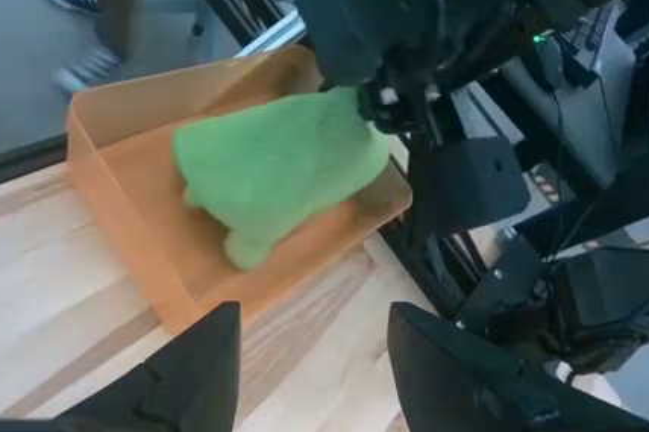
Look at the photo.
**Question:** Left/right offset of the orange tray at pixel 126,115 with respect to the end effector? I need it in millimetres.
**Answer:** 120 mm to the left to line up with the orange tray at pixel 126,115.

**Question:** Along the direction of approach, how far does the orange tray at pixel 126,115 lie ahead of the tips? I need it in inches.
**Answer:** About 11.3 in.

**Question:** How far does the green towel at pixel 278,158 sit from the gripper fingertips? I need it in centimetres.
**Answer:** The green towel at pixel 278,158 is 19.7 cm away.

